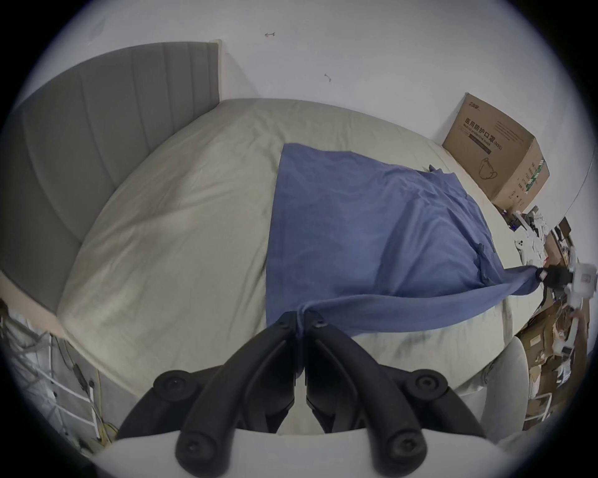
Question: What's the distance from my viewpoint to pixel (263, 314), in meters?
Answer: Its depth is about 0.180 m.

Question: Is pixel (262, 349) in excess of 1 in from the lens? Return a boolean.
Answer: True

